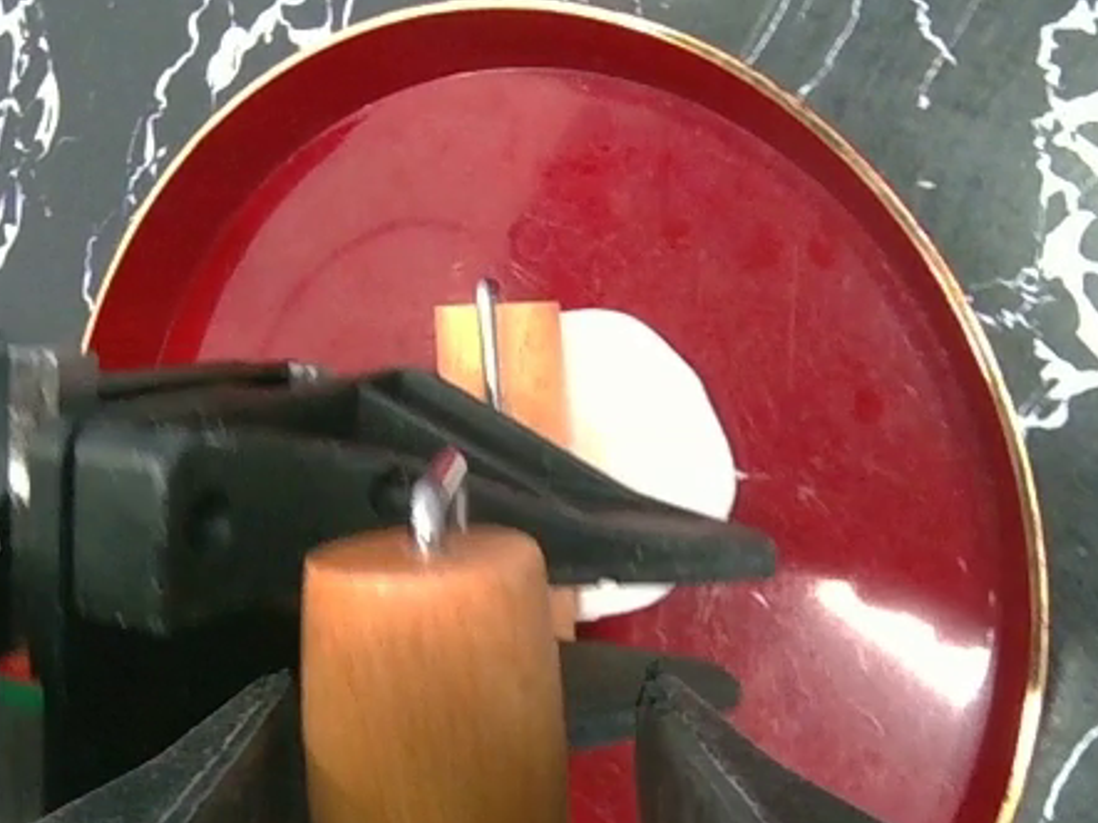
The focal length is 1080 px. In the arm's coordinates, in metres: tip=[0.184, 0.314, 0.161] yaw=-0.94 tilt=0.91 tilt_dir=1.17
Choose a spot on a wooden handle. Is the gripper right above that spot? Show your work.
Wooden handle: at (428, 647)
Spot straight below the gripper: (422, 685)
Error right in the picture ≈ 0.022 m
Error up in the picture ≈ 0.013 m
Picture right, in the arm's axes = (cos(yaw), sin(yaw)) = (cos(-0.94), sin(-0.94)) = (0.590, -0.808)
Picture up, in the arm's axes = (-sin(yaw), cos(yaw)) = (0.808, 0.590)
Move = error right × picture right + error up × picture up = 0.022 × (0.590, -0.808) + 0.013 × (0.808, 0.590) = (0.023, -0.010) m
New position = tip + move = (0.184, 0.314) + (0.023, -0.010) = (0.207, 0.304) m
Distance to move = √(0.023² + (-0.010)²) = 0.025 m
Lined up (within 0.02 m)? 0.025 ≥ 0.02, so no
